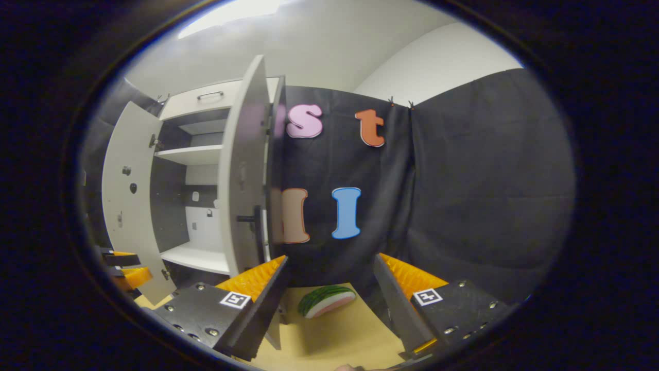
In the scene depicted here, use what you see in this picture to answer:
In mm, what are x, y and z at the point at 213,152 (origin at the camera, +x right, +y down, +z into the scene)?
(-403, -144, 452)

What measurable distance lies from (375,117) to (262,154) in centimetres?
79.0

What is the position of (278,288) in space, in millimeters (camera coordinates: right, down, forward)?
(-40, 88, 103)

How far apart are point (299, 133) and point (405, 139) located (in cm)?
66.2

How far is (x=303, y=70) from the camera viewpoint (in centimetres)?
154.6

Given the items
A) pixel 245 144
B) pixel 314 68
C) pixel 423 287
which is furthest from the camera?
pixel 314 68

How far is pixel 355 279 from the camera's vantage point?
897 millimetres

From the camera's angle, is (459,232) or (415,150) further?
(415,150)

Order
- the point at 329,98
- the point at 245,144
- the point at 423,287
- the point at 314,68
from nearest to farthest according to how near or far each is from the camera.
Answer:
the point at 423,287 → the point at 245,144 → the point at 329,98 → the point at 314,68

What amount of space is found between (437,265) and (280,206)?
0.923m

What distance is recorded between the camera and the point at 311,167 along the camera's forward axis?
2.679 ft

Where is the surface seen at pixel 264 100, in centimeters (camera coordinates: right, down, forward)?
(-16.7, -25.8, 34.1)

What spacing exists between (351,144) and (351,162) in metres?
0.113

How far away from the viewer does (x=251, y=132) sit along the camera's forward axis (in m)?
0.275

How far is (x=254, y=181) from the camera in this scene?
13.00 inches

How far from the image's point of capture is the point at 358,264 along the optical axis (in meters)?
0.897

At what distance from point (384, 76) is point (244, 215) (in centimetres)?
194.7

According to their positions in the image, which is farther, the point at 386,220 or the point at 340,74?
the point at 340,74

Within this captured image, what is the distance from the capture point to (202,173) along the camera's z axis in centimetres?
62.4

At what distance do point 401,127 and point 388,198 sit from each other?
541mm

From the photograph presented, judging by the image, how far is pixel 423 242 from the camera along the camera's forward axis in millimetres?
826

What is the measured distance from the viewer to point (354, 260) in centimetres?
89.1

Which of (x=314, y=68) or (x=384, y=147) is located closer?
(x=384, y=147)
